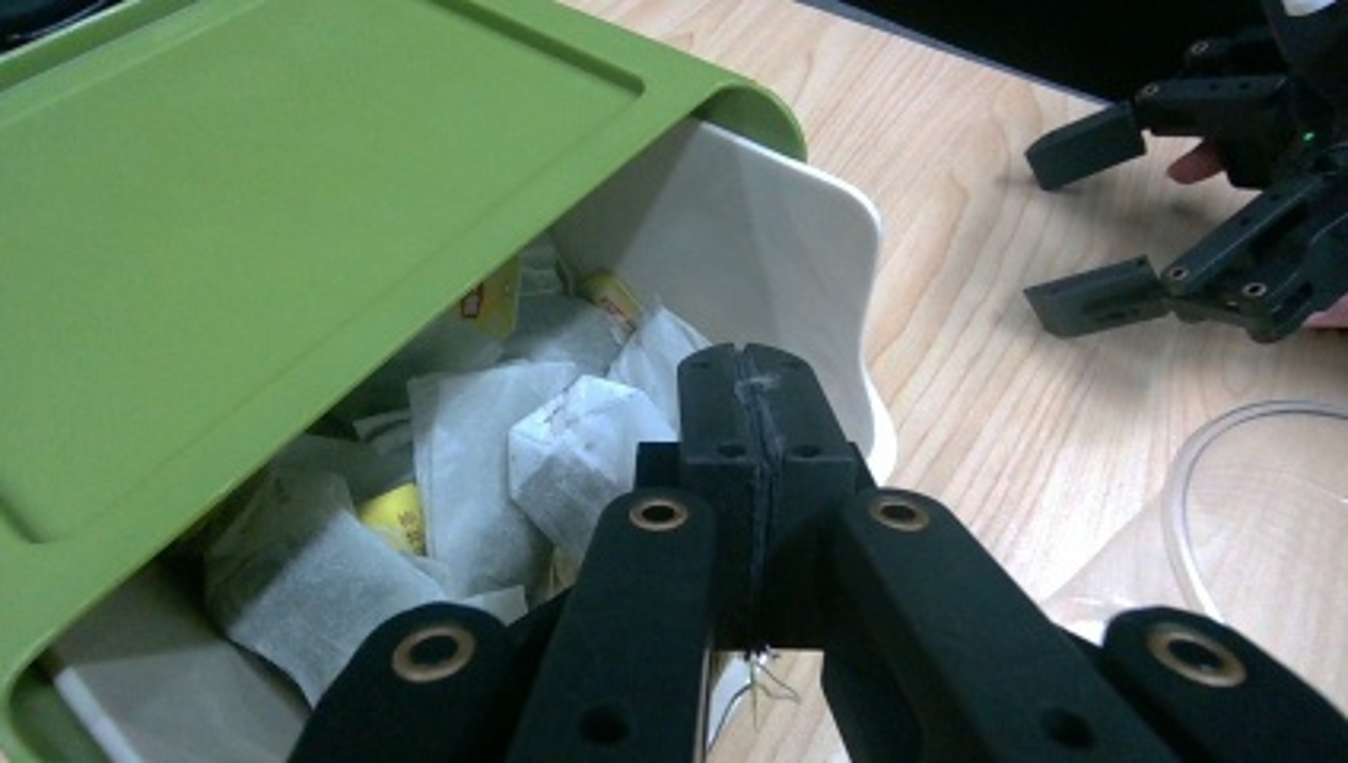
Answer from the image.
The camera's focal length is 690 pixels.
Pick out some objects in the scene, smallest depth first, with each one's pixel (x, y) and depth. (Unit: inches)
1. green plastic lid: [217, 217], 4.7 in
2. white tea bag: [294, 580], 5.4 in
3. white tea bag: [462, 424], 6.0 in
4. white tea bag: [507, 605], 6.0 in
5. white plastic container: [748, 243], 6.2 in
6. white tea bag: [573, 456], 6.2 in
7. white tea bag: [383, 433], 6.5 in
8. white tea bag: [662, 341], 6.7 in
9. white tea bag: [551, 329], 7.7 in
10. white tea bag: [542, 268], 8.0 in
11. clear plastic cup: [1247, 526], 8.6 in

